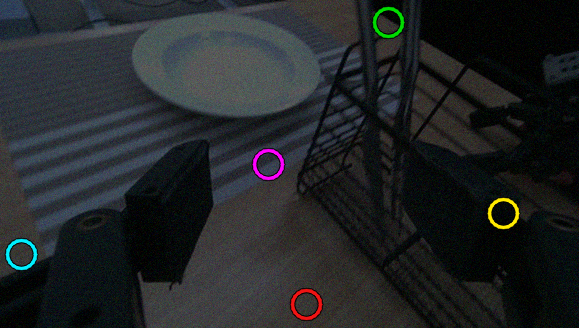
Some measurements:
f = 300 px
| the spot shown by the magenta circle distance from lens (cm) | 29.2 |
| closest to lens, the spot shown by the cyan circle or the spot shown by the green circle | spot shown by the cyan circle |
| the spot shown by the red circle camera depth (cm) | 21.4 |
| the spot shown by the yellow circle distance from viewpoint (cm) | 6.9 |
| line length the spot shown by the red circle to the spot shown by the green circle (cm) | 55.5 |
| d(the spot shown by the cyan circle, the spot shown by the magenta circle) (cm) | 19.7 |
